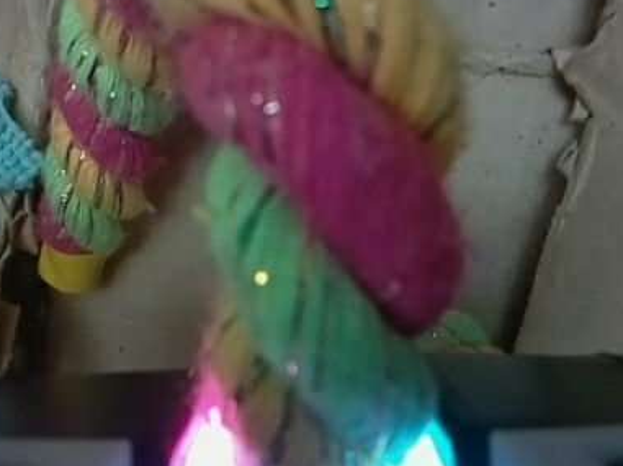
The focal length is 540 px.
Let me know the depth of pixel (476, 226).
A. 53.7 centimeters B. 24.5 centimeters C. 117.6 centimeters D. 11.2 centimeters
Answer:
D.
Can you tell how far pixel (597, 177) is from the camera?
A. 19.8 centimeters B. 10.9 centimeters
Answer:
B.
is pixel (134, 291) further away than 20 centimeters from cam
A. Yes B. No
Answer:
B.
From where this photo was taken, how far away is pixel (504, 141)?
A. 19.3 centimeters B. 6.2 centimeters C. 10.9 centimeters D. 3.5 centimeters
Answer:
C.
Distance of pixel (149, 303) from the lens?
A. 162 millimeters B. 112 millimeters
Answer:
B.
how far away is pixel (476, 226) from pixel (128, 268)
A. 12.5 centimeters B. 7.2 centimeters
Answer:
B.
